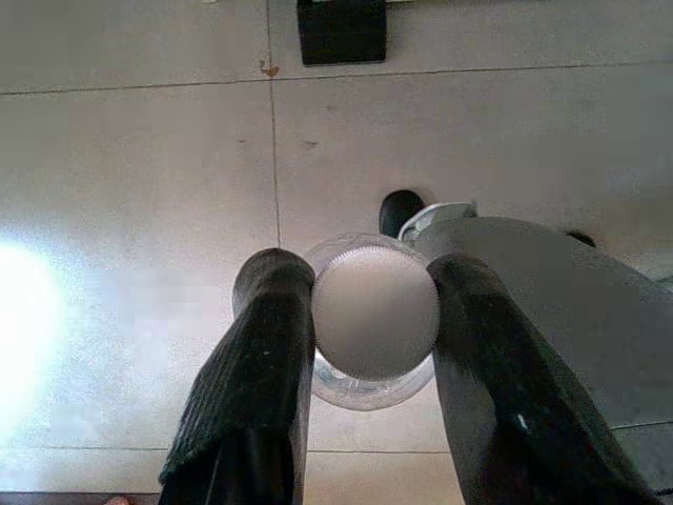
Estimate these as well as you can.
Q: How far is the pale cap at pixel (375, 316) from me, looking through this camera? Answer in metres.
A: It's roughly 0.09 m from the lens.
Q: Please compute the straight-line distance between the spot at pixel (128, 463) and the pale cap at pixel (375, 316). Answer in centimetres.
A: ~81 cm
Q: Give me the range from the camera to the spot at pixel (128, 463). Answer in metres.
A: I'd estimate 0.72 m.
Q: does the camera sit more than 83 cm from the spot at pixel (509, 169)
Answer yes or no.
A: No
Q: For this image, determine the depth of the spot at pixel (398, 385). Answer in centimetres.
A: Looks like 11 cm.
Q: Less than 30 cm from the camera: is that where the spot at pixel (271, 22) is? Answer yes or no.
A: No
